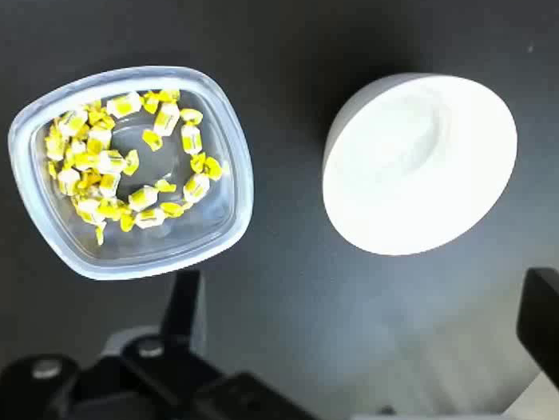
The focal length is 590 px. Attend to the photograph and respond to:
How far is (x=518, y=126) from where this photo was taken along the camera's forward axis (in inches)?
22.33

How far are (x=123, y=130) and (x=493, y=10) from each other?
0.320 meters

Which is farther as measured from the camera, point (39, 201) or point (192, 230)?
point (192, 230)

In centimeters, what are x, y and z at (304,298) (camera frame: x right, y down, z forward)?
(2.7, 9.6, 62.9)

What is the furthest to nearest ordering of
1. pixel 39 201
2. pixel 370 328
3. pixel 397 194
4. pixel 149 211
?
pixel 370 328 > pixel 397 194 > pixel 149 211 > pixel 39 201

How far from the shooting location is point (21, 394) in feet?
0.319

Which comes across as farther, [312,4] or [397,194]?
[397,194]

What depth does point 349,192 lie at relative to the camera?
531 mm

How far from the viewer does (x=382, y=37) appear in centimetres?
49.0

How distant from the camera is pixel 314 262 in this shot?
60.4 centimetres

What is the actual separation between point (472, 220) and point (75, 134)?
1.112 ft

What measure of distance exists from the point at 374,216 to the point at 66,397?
447mm

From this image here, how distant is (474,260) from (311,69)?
30.2 cm

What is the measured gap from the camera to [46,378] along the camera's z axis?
0.333 ft

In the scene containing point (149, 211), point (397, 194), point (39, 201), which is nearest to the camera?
point (39, 201)

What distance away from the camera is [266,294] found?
613mm

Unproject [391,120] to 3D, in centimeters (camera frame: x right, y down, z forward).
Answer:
(9.9, -7.9, 52.7)

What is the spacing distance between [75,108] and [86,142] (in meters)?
0.032

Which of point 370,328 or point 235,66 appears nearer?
point 235,66

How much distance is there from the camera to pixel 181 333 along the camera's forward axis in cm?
12.0

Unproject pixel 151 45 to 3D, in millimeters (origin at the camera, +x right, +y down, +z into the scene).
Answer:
(-98, -125, 451)

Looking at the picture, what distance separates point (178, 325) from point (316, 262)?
485 mm

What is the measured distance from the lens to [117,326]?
592 mm
